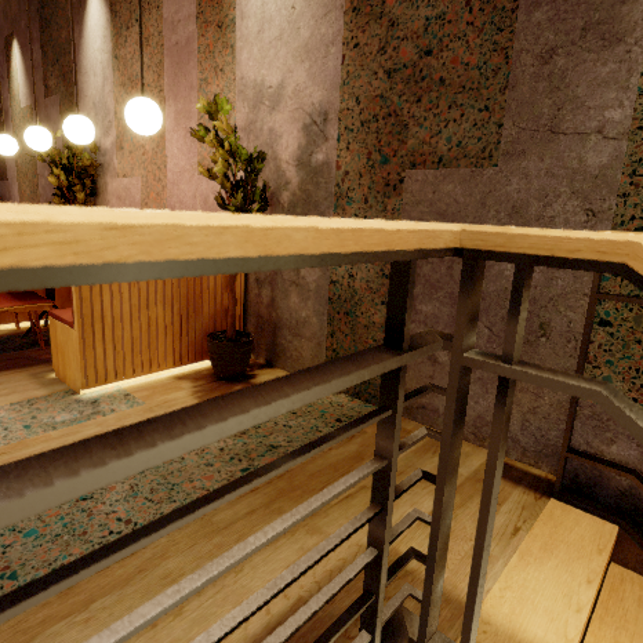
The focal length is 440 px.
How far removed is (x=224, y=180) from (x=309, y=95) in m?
0.77

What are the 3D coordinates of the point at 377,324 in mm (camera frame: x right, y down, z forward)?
(336, 17, 2649)

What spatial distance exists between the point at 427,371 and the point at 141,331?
5.95 ft

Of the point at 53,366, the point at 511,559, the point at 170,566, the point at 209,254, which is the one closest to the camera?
the point at 209,254

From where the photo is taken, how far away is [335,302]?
2.84m

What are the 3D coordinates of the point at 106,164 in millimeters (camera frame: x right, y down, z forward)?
(-2312, -1695, 4739)

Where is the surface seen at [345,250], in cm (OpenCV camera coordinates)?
(3, -9, 55)

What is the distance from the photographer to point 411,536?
1652mm

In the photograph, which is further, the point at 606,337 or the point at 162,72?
the point at 162,72

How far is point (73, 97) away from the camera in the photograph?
5062 millimetres

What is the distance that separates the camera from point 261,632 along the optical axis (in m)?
1.25

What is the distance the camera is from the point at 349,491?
6.21ft

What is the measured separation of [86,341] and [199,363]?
853mm

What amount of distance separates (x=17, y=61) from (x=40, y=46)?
0.98 meters

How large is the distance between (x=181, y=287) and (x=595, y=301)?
2409 millimetres

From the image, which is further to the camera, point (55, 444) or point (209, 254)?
point (55, 444)

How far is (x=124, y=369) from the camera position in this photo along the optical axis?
2.84 meters

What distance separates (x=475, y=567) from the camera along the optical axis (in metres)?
0.89

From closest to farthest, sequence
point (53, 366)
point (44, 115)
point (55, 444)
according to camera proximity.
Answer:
1. point (55, 444)
2. point (53, 366)
3. point (44, 115)

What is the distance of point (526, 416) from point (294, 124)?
7.28 feet

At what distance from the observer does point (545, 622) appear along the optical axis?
4.34ft

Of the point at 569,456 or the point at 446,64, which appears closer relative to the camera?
the point at 569,456

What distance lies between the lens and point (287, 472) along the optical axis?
201 cm
